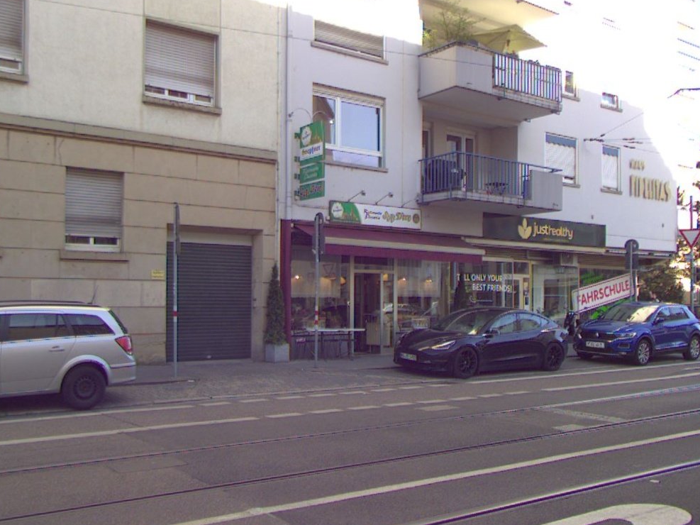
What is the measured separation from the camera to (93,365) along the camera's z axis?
33.4ft

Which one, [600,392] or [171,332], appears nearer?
[600,392]

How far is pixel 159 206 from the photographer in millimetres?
14843

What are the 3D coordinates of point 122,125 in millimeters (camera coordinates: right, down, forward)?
(-4731, -2724, 14289)

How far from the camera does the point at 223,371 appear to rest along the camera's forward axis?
43.8ft

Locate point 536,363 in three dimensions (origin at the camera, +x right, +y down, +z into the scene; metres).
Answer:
(4.36, 2.29, 16.66)

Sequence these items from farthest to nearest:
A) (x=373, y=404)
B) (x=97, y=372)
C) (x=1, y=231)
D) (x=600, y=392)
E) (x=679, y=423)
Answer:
1. (x=1, y=231)
2. (x=600, y=392)
3. (x=97, y=372)
4. (x=373, y=404)
5. (x=679, y=423)

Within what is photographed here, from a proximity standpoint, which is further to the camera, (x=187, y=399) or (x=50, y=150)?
(x=50, y=150)

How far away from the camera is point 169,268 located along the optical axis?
43.0ft

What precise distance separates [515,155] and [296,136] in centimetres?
816

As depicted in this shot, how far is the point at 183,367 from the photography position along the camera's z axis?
13737 mm

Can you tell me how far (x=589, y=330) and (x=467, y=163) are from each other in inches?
208

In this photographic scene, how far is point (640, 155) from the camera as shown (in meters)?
26.1

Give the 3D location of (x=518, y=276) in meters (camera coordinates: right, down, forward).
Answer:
(5.97, 0.48, 25.26)

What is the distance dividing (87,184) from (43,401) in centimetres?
544

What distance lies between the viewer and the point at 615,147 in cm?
2519

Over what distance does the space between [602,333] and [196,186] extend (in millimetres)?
10865

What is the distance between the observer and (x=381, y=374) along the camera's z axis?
45.6ft

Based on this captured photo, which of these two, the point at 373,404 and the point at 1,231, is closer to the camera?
the point at 373,404

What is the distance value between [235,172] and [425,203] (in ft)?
19.6

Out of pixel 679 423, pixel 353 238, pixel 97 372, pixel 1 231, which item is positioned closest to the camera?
pixel 679 423

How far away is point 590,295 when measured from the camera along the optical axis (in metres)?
26.6

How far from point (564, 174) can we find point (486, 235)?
4.55m
